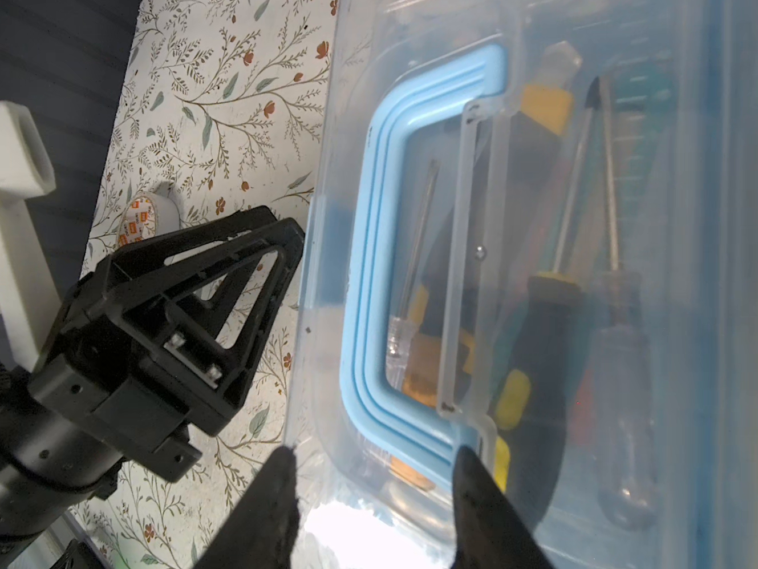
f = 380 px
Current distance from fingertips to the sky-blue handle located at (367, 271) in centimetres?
The distance separating the sky-blue handle located at (367, 271) from the fingertips is 6.3 centimetres.

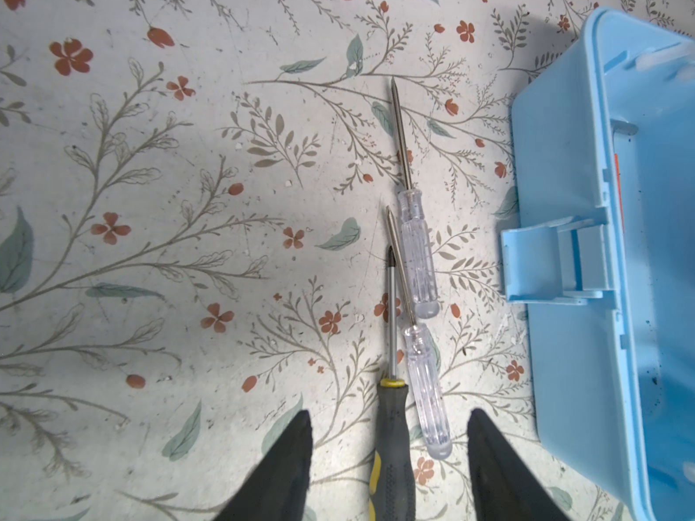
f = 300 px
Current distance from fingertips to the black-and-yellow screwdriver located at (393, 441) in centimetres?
The distance separating the black-and-yellow screwdriver located at (393, 441) from the fingertips is 7.8 centimetres.

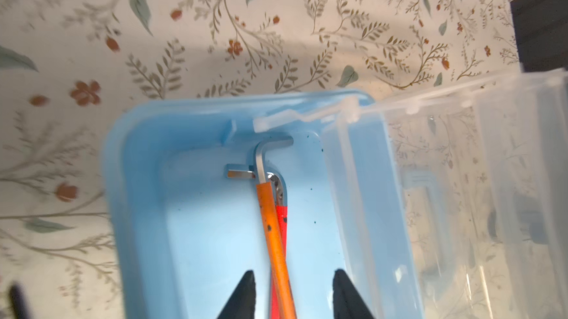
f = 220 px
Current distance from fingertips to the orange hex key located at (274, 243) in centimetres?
The distance separating the orange hex key located at (274, 243) from the fingertips is 7.0 centimetres.

